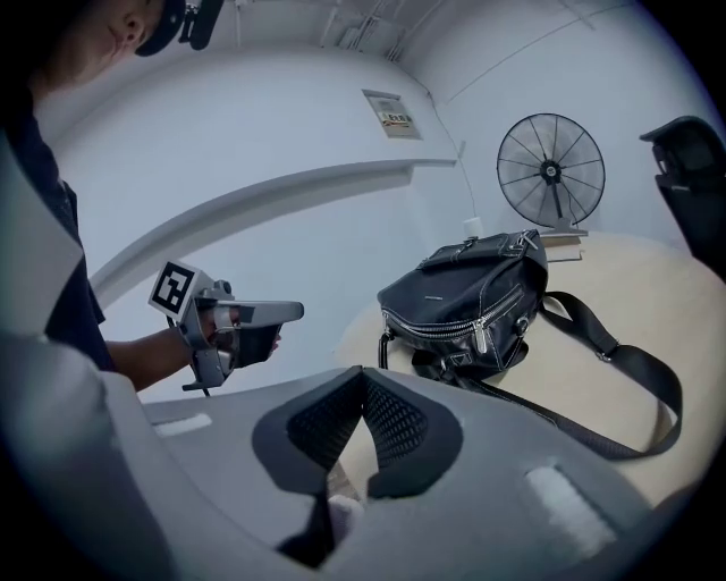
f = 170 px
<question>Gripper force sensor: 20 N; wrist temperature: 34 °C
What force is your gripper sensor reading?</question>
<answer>20 N</answer>
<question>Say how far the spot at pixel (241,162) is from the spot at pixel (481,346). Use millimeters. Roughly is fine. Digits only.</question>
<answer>1131</answer>
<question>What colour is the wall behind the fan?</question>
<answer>White</answer>
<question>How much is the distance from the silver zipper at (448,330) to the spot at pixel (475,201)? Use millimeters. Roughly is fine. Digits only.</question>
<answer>1718</answer>
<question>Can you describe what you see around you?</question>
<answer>A black bag with a long strap is resting on a pale tabletop, with a round fan standing behind it. On the left, a person is holding a gripper device that has a black-and-white marker on it. The room has plain walls, and a small picture or sign hangs on one of them.</answer>
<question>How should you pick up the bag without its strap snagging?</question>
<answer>Grip the body firmly and keep the loose strap clear.</answer>
